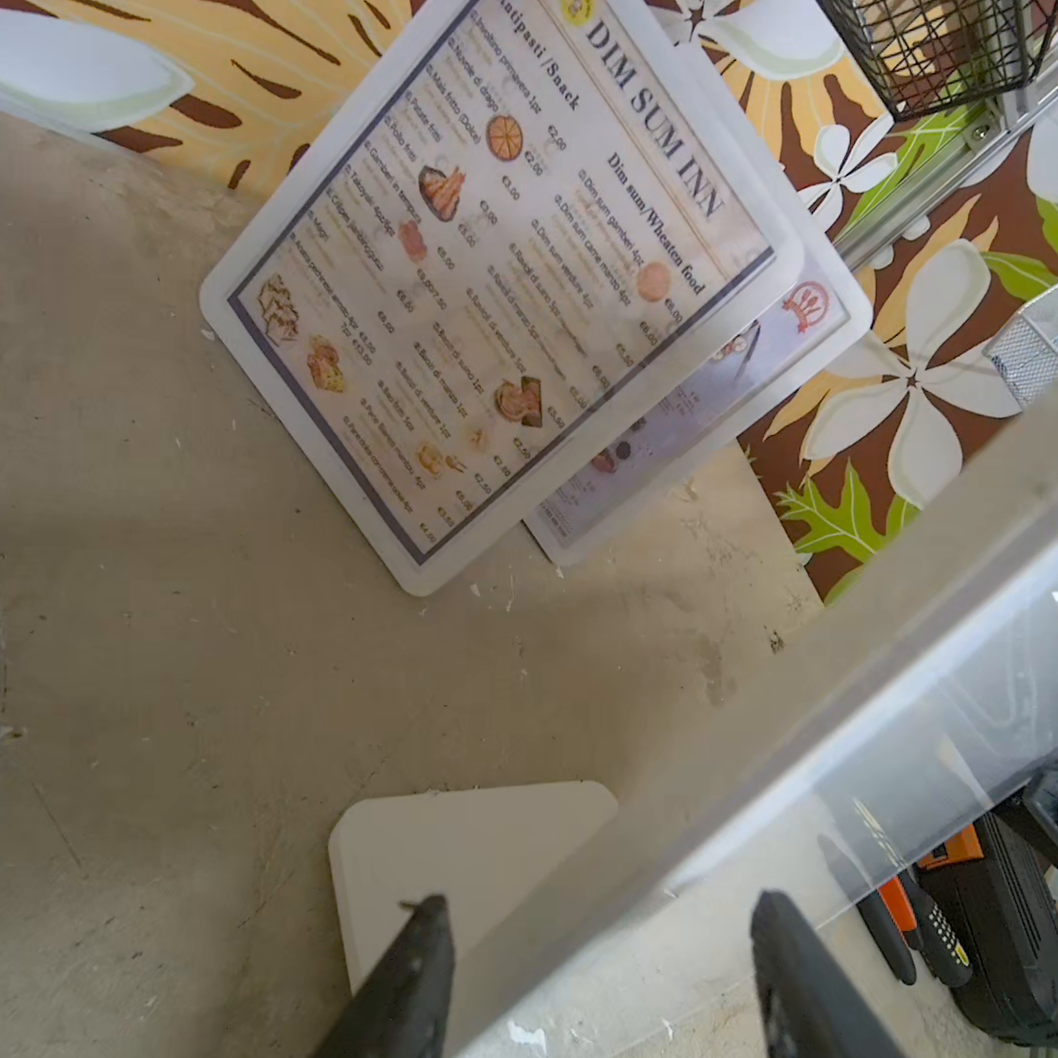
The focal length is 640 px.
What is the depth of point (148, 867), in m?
0.19
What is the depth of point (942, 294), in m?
0.70
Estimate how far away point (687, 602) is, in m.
0.50
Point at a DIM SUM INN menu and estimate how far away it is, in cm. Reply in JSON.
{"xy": [495, 287], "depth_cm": 26.5}
